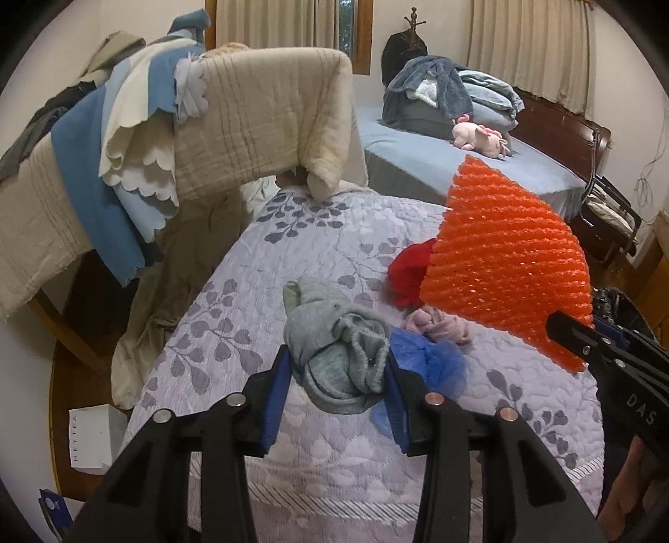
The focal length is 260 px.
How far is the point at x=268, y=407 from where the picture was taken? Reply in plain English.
The point at x=268, y=407 is at a depth of 73 mm.
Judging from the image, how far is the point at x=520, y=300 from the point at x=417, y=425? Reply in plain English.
Taking depth into account, the point at x=520, y=300 and the point at x=417, y=425 are 112 mm apart.
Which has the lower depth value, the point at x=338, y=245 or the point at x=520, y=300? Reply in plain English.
The point at x=338, y=245 and the point at x=520, y=300 differ in depth, and the closer of them is the point at x=520, y=300.
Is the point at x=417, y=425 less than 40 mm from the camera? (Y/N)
N
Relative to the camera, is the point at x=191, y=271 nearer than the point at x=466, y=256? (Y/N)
N
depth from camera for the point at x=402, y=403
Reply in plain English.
From where the picture was taken, the point at x=402, y=403 is about 75 mm away.
